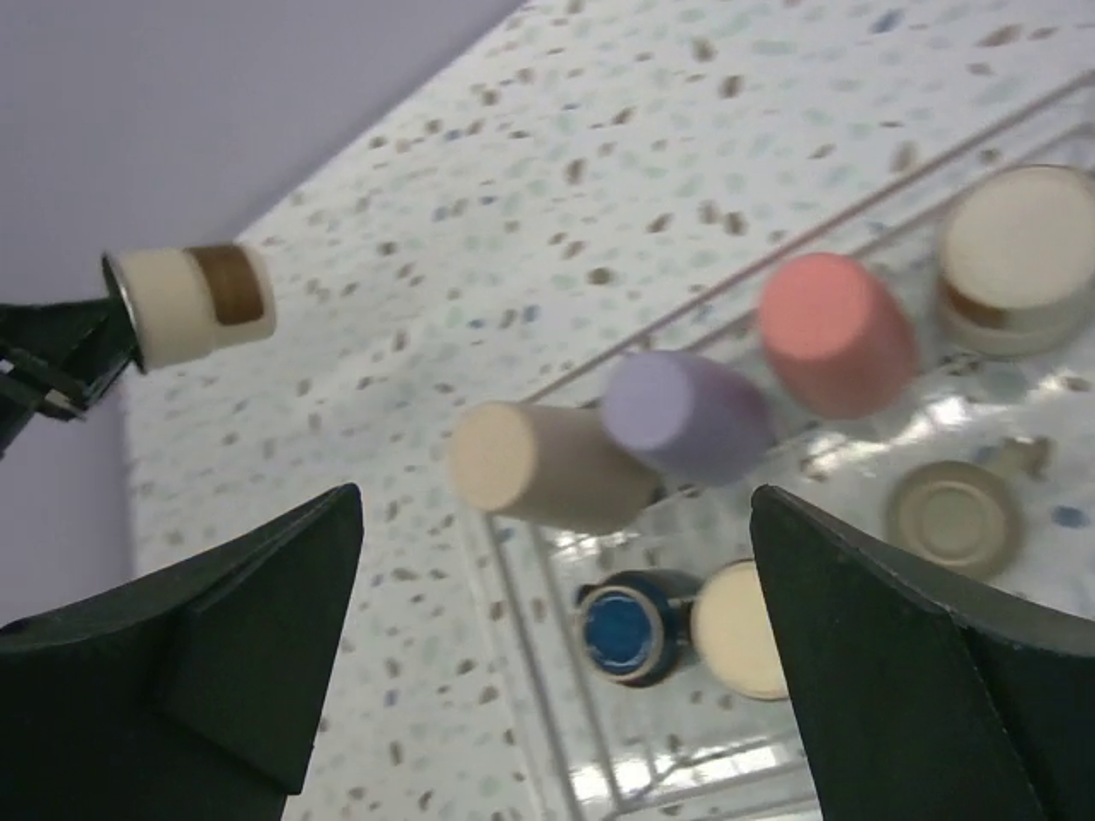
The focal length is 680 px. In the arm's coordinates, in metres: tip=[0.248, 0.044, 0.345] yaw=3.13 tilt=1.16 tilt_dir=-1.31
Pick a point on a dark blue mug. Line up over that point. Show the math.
Dark blue mug: pixel (637, 614)
Spot straight below the gripper: (831, 541)
Gap right in the picture ≈ -0.081 m
Gap up in the picture ≈ -0.041 m
Picture right, in the arm's axes = (cos(yaw), sin(yaw)) = (cos(3.13), sin(3.13)) = (-1.000, 0.012)
Picture up, in the arm's axes = (-sin(yaw), cos(yaw)) = (-0.012, -1.000)
Move = gap right × picture right + gap up × picture up = -0.081 × (-1.000, 0.012) + (-0.041) × (-0.012, -1.000) = (0.081, 0.040) m
New position = tip + move = (0.248, 0.044) + (0.081, 0.040) = (0.329, 0.084) m
Distance to move = √(0.081² + 0.040²) = 0.090 m
Lined up before the move (within 0.02 m)? 0.090 ≥ 0.02, so no
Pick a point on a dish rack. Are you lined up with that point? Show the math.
Dish rack: pixel (681, 748)
Spot straight below the gripper: (831, 541)
Gap right in the picture ≈ -0.108 m
Gap up in the picture ≈ -0.140 m
Picture right, in the arm's axes = (cos(yaw), sin(yaw)) = (cos(3.13), sin(3.13)) = (-1.000, 0.012)
Picture up, in the arm's axes = (-sin(yaw), cos(yaw)) = (-0.012, -1.000)
Move = gap right × picture right + gap up × picture up = -0.108 × (-1.000, 0.012) + (-0.140) × (-0.012, -1.000) = (0.110, 0.139) m
New position = tip + move = (0.248, 0.044) + (0.110, 0.139) = (0.358, 0.183) m
Distance to move = √(0.110² + 0.139²) = 0.177 m
Lined up (within 0.02 m)? 0.177 ≥ 0.02, so no
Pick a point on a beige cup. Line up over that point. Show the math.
Beige cup: pixel (534, 462)
Spot straight below the gripper: (831, 541)
Gap right in the picture ≈ -0.113 m
Gap up in the picture ≈ 0.037 m
Picture right, in the arm's axes = (cos(yaw), sin(yaw)) = (cos(3.13), sin(3.13)) = (-1.000, 0.012)
Picture up, in the arm's axes = (-sin(yaw), cos(yaw)) = (-0.012, -1.000)
Move = gap right × picture right + gap up × picture up = -0.113 × (-1.000, 0.012) + 0.037 × (-0.012, -1.000) = (0.113, -0.038) m
New position = tip + move = (0.248, 0.044) + (0.113, -0.038) = (0.361, 0.006) m
Distance to move = √(0.113² + (-0.038)²) = 0.119 m
Lined up before the move (within 0.02 m)? 0.119 ≥ 0.02, so no
